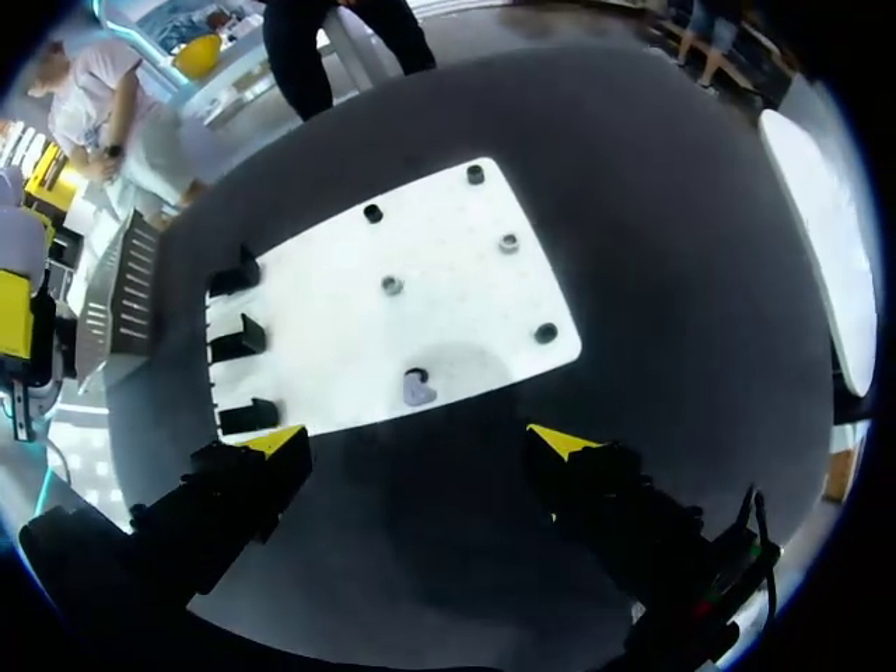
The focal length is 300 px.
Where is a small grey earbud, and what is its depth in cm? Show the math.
Location: (416, 388)
Edges: (420, 368), (420, 405)
Size in pixels = 405 - 368 = 37 px
Real size ≈ 2.2 cm
Distance = focal length * real size / size in pixels = 300 * 2.2 / 37 = 17.8 cm
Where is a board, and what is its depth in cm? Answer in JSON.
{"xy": [448, 310], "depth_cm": 17.9}
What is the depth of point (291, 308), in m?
0.210
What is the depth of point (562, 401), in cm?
15.7
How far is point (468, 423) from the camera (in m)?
0.167
